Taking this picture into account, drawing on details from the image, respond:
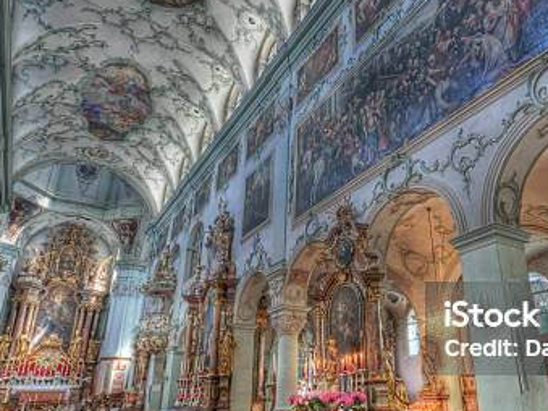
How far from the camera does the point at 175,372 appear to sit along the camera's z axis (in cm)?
1665

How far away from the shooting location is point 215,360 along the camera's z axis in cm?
1199

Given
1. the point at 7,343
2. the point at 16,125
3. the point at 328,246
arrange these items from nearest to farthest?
the point at 328,246, the point at 16,125, the point at 7,343

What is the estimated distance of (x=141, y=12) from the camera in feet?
53.1

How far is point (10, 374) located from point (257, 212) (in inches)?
742

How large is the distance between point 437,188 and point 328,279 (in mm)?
3877

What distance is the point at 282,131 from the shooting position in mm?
12523

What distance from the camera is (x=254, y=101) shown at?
1492 centimetres

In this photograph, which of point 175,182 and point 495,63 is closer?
point 495,63

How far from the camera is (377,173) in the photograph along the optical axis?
812 cm

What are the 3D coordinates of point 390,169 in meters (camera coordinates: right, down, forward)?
(2.13, -0.65, 7.76)

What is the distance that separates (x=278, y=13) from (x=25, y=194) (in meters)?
20.2

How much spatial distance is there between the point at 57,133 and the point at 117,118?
311 centimetres

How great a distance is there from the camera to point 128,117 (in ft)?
70.1

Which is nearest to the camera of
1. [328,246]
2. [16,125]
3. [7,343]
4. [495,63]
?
[495,63]

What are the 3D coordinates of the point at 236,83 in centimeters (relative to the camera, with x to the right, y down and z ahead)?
(-125, -453, 1699)

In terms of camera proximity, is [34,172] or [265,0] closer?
[265,0]

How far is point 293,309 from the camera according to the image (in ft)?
33.6

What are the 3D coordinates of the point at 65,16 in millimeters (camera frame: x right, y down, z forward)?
(-6752, -6229, 16053)

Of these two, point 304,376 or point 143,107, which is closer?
point 304,376

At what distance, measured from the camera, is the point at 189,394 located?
13383 mm

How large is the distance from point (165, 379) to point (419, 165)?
1380 cm

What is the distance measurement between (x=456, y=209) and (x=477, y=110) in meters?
1.48
